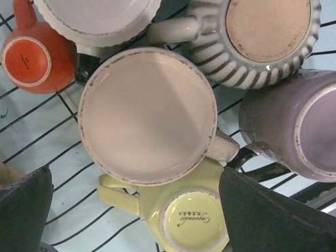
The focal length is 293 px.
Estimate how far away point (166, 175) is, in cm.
16.2
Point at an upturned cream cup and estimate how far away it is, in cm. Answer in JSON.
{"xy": [146, 117], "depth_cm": 15.3}
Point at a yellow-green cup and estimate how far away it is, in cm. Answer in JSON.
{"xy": [191, 218], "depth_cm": 19.6}
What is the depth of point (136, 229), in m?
0.35
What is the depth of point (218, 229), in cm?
19.7
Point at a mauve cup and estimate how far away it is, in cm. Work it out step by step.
Position in the image: (322, 124)
Edge pixels: (311, 179), (319, 70)
Apparent span = sqrt((319 - 311)^2 + (179 - 70)^2) = 109 px
Actual span: about 8.0 cm
Depth = focal length * actual span / apparent span = 293 * 8.0 / 109 = 21.5 cm
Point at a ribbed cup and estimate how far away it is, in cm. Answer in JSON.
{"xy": [265, 29], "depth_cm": 20.0}
